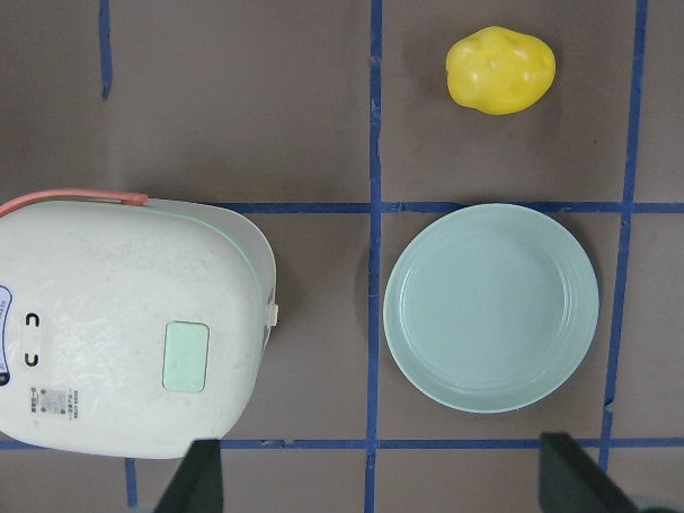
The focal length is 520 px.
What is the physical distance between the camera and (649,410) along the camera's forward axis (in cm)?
52.2

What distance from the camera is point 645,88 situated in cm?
47.0

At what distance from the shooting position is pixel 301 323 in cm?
50.8

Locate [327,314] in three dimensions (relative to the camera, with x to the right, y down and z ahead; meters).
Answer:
(-0.014, 0.056, 0.506)

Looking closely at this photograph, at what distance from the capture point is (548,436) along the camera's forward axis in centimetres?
14.3

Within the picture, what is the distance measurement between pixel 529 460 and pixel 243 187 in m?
0.40

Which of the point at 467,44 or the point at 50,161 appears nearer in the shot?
the point at 467,44

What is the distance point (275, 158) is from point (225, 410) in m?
0.24

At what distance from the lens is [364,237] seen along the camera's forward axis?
494 millimetres

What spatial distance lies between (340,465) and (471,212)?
28.6cm

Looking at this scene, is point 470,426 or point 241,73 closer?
point 241,73

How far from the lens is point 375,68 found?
1.536 ft

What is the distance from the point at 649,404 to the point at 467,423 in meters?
0.18

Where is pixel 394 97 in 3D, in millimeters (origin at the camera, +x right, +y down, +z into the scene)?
(48, -144, 472)

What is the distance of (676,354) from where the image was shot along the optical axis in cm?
51.2

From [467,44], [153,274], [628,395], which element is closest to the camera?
[153,274]

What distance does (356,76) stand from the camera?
469mm

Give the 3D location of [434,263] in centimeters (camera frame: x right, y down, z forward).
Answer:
(8.6, 0.6, 48.5)

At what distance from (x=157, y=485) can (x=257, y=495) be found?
0.340 ft

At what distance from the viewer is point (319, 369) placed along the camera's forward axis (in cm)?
51.6

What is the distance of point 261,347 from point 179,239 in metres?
0.10

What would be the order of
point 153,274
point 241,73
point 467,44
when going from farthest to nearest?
point 241,73
point 467,44
point 153,274

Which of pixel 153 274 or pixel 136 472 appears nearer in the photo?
pixel 153 274
